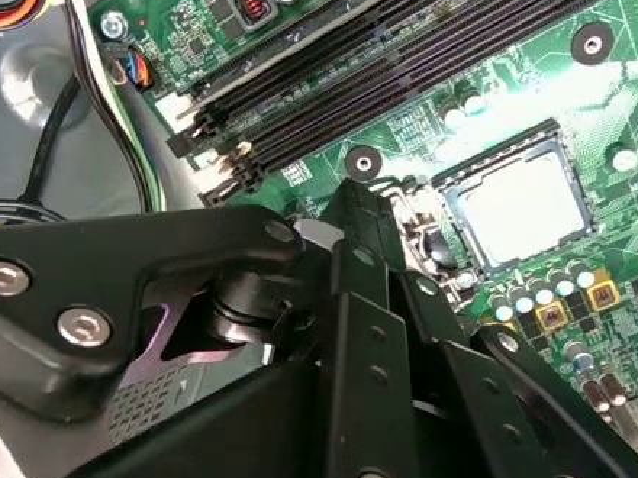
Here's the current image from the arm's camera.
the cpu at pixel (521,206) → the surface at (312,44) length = 8.3 cm.
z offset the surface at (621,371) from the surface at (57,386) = 15.7 cm.
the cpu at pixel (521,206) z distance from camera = 18.4 cm.
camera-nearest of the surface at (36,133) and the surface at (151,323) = The surface at (151,323).
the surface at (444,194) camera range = 18.7 cm.
